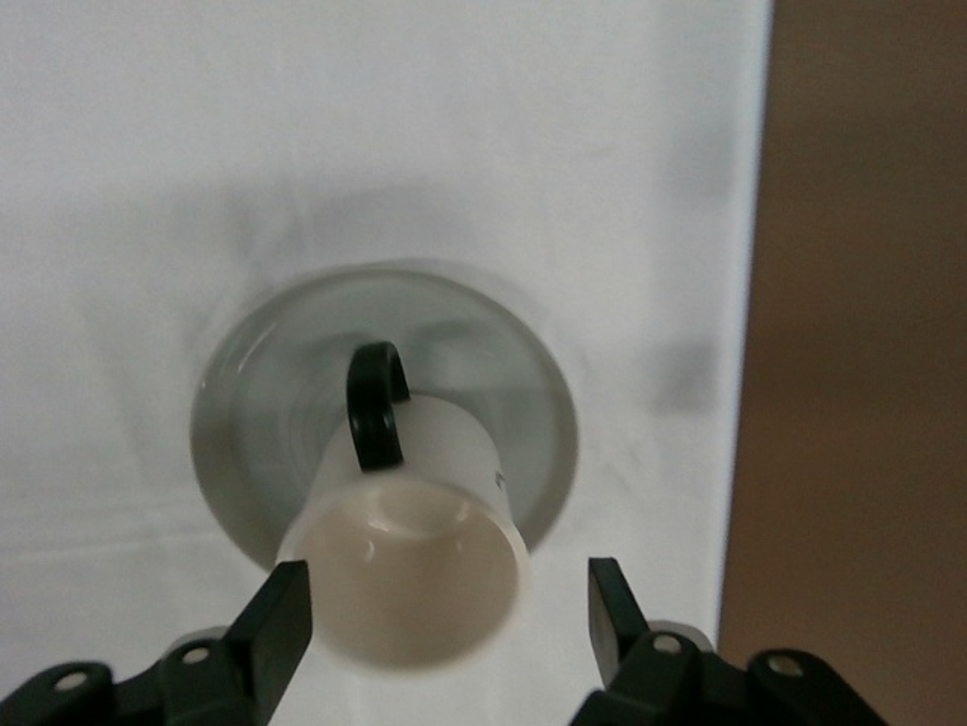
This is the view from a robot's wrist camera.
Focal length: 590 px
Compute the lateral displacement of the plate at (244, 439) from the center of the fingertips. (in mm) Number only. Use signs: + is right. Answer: -106
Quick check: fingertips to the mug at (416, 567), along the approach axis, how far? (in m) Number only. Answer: 0.113
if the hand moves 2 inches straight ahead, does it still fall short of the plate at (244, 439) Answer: Yes.
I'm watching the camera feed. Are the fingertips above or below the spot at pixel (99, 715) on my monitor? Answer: Above.
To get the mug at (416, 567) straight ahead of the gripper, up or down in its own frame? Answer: down
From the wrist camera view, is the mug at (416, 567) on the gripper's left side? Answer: Yes.
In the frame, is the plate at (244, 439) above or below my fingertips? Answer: Above.
